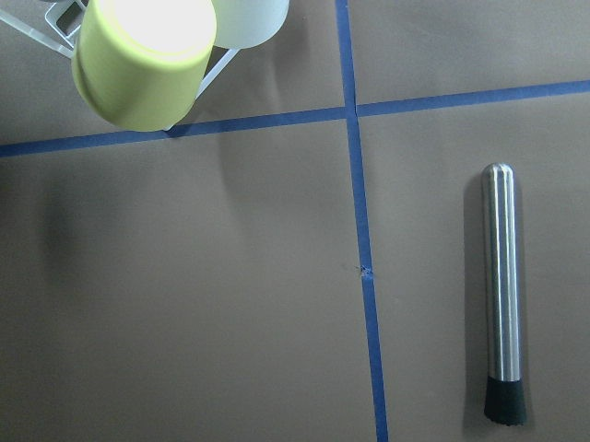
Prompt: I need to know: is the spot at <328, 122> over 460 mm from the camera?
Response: No

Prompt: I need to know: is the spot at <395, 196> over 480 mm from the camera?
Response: No

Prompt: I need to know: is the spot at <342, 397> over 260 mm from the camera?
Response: Yes

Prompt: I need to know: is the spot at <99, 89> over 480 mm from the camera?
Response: No

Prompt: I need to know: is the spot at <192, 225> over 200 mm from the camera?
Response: Yes

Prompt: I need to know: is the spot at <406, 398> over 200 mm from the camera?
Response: Yes

